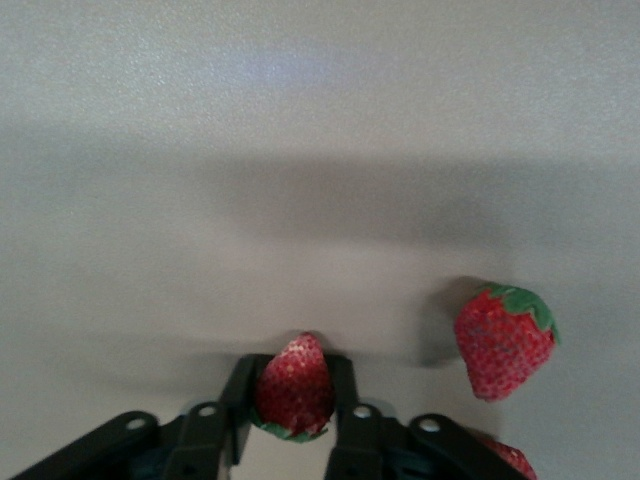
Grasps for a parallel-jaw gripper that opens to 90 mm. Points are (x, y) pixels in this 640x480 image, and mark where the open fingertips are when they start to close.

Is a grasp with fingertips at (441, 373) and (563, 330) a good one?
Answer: Yes

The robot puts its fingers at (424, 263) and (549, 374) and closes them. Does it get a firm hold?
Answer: Yes

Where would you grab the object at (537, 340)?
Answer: [[404, 390], [576, 248]]

